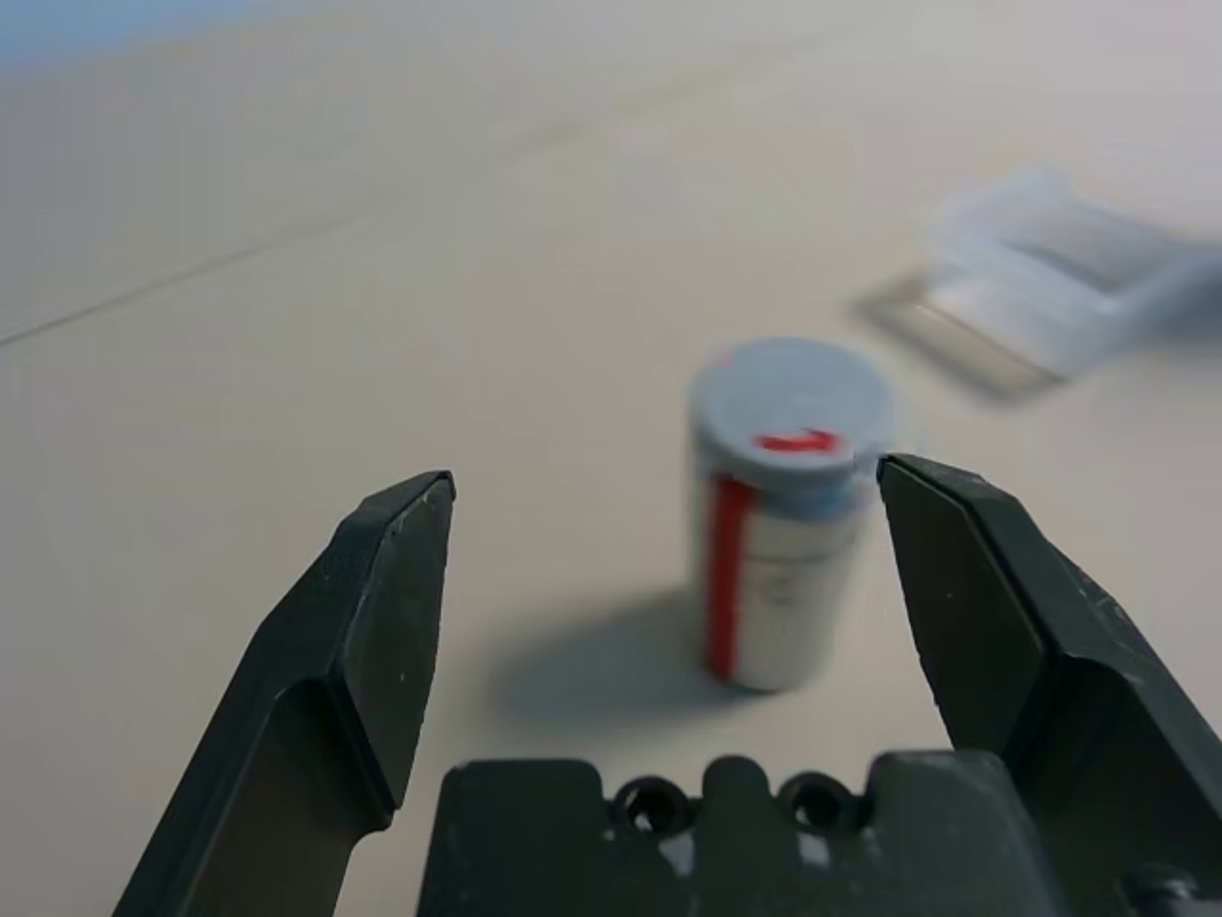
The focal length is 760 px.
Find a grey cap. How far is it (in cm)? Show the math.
Position in the image: (791, 411)
Opposite edges: (692, 414), (892, 414)
Span in pixels = 892 - 692 = 200 px
True span ≈ 4.8 cm
Depth = focal length * true span / span in pixels = 760 * 4.8 / 200 = 18.2 cm
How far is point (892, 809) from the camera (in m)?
0.06
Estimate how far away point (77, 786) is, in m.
0.25
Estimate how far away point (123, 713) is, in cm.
26.3
